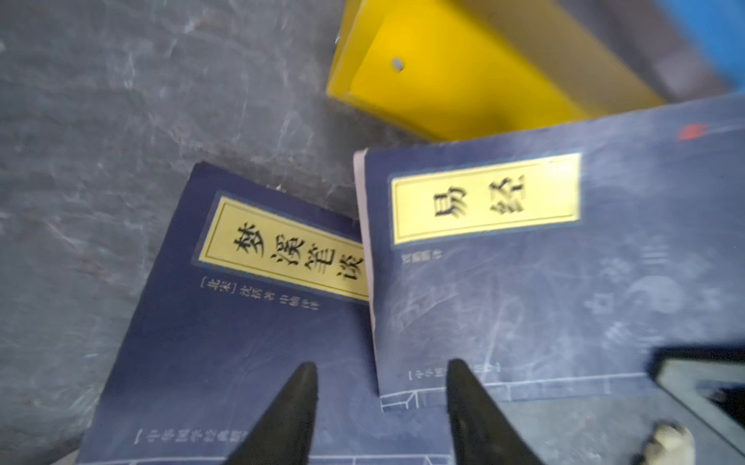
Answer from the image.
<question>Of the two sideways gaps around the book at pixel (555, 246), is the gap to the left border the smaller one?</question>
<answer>no</answer>
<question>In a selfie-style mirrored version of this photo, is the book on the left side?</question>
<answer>yes</answer>
